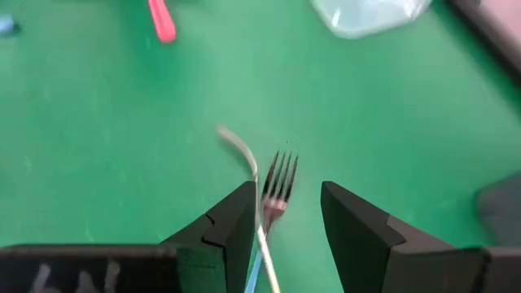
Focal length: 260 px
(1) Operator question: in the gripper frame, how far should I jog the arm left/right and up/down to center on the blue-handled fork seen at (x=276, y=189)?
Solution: 0.1 centimetres left, then 5.6 centimetres down
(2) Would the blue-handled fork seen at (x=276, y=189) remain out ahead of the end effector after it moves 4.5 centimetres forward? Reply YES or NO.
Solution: YES
